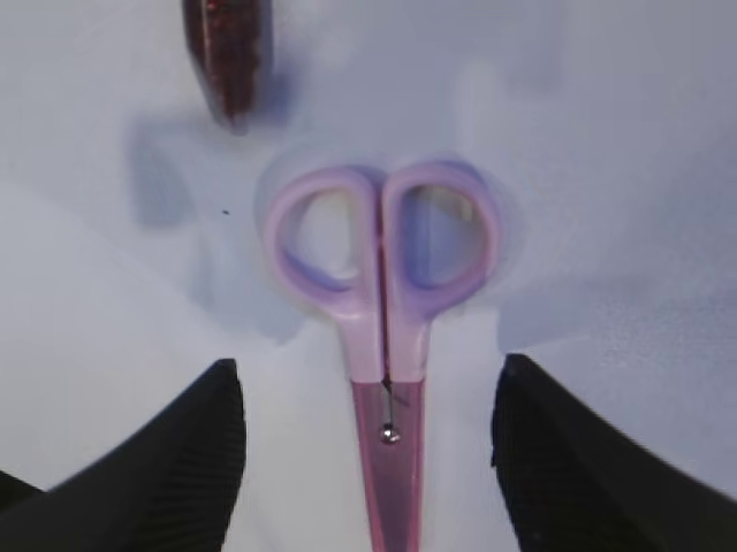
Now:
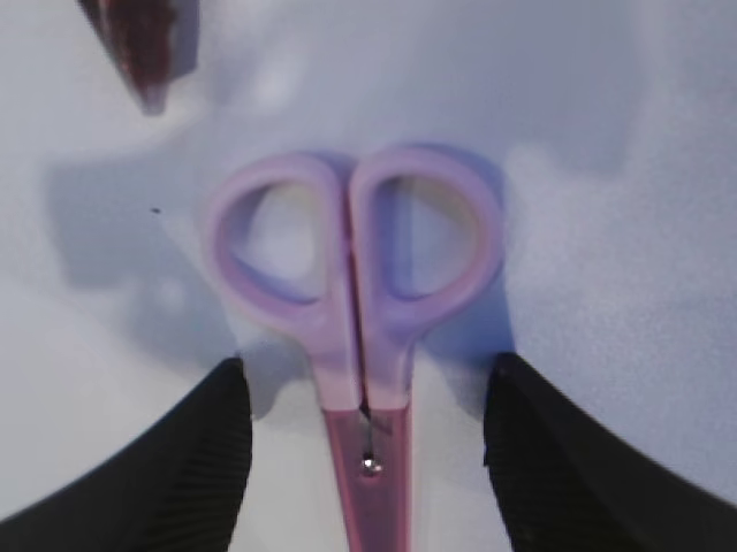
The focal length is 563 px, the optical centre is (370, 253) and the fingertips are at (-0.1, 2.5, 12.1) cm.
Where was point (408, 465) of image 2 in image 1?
[422, 435]
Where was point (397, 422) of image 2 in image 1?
[414, 394]
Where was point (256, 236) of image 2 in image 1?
[304, 234]
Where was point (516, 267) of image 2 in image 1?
[515, 264]
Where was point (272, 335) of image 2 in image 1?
[311, 317]
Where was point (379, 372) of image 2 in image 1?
[400, 349]
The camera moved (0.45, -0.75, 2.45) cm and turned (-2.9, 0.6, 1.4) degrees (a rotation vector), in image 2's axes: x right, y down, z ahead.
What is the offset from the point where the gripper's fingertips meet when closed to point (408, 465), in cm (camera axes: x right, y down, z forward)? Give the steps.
Same point in image 1: (422, 435)
Lens distortion: small
With the camera's turn undone = (422, 435) rotated by (2.9, -0.6, -1.4) degrees = (419, 403)
Shift in y = 403 - 465 = -62 px
Pixels from centre = 403 - 253 = 150 px
Depth = (focal length * move down - pixels from centre * move ahead) / shift = (563 * (-0.75) - 150 * 2.45) / (-62) = (-422.25 - 367.5) / (-62) = -789.75 / (-62) = 12.7 cm
Right of the camera = (x - centre x) * depth / focal length = (408 - 370) * 12.7 / 563 = 0.9 cm
Down from the camera = (y - centre y) * depth / focal length = (465 - 253) * 12.7 / 563 = 4.8 cm
Offset = (right, down, depth) - fingertips = (0.9, 4.8, 12.7) - (-0.1, 2.5, 12.1) = (1.0, 2.3, 0.6) cm
Would the fingertips close on that exact spot? no
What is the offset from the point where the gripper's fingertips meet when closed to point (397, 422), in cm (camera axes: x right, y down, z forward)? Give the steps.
Same point in image 1: (414, 394)
Lens distortion: small
With the camera's turn undone = (414, 394) rotated by (2.9, -0.6, -1.4) degrees = (411, 363)
Shift in y = 363 - 422 = -59 px
Pixels from centre = 363 - 253 = 110 px
Depth = (focal length * move down - pixels from centre * move ahead) / shift = (563 * (-0.75) - 110 * 2.45) / (-59) = (-422.25 - 269.5) / (-59) = -691.75 / (-59) = 11.7 cm
Right of the camera = (x - centre x) * depth / focal length = (397 - 370) * 11.7 / 563 = 0.6 cm
Down from the camera = (y - centre y) * depth / focal length = (422 - 253) * 11.7 / 563 = 3.5 cm
Offset = (right, down, depth) - fingertips = (0.6, 3.5, 11.7) - (-0.1, 2.5, 12.1) = (0.7, 1.0, -0.4) cm
Would the fingertips close on that exact spot? yes
